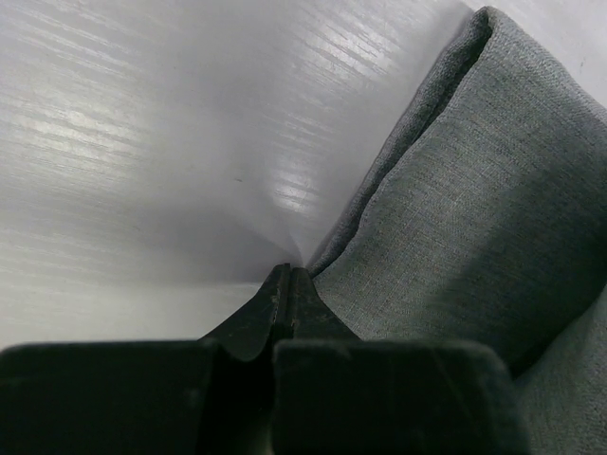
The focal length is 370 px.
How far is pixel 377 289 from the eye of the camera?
0.532 ft

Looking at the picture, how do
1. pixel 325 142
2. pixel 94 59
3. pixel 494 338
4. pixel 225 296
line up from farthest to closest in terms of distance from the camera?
pixel 494 338 > pixel 225 296 > pixel 325 142 > pixel 94 59

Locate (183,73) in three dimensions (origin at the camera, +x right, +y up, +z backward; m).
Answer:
(-0.035, 0.046, -0.106)

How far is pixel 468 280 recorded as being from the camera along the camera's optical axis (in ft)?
0.56

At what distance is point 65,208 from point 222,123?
57 mm

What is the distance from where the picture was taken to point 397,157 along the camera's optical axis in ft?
0.44

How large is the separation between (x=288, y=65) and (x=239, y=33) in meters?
0.02

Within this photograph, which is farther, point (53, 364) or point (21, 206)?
point (21, 206)

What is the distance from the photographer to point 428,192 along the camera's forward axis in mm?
144

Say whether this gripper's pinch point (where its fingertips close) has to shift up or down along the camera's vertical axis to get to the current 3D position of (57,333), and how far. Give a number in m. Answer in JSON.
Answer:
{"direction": "down", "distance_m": 0.022}

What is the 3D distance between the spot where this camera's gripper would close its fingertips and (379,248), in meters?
0.04

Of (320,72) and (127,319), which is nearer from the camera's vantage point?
(320,72)

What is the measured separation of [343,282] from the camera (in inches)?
6.16

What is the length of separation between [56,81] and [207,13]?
0.147ft

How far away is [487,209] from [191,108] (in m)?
0.12

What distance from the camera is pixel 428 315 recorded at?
0.17m

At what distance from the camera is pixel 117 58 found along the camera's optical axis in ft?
0.33

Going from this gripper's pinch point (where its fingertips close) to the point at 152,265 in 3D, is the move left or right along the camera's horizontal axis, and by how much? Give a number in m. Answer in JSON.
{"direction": "left", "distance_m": 0.050}

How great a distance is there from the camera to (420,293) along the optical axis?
167 mm

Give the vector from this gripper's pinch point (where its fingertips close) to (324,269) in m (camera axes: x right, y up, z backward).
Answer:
(0.013, 0.001, -0.002)

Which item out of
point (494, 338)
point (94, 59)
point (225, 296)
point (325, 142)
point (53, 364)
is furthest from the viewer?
point (494, 338)

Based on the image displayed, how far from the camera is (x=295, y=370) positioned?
0.03m

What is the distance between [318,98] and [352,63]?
0.01m

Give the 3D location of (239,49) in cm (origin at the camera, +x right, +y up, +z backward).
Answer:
(-1.9, 5.3, -10.6)

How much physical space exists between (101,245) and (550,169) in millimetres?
175

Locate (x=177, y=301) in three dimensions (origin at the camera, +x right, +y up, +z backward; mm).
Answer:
(-50, -27, -145)
